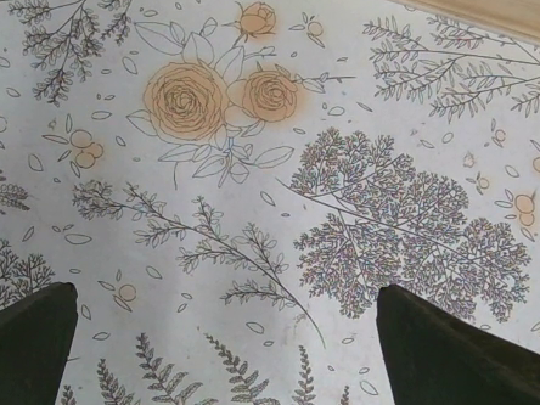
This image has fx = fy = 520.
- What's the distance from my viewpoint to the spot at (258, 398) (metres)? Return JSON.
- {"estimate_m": 0.227}
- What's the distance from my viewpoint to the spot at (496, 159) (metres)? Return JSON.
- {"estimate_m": 0.277}
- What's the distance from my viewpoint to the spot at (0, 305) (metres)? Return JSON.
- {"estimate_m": 0.210}
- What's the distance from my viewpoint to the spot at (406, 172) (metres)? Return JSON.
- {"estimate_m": 0.264}
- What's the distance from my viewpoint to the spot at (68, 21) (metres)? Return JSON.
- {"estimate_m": 0.241}
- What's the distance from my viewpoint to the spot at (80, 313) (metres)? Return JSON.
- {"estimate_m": 0.217}
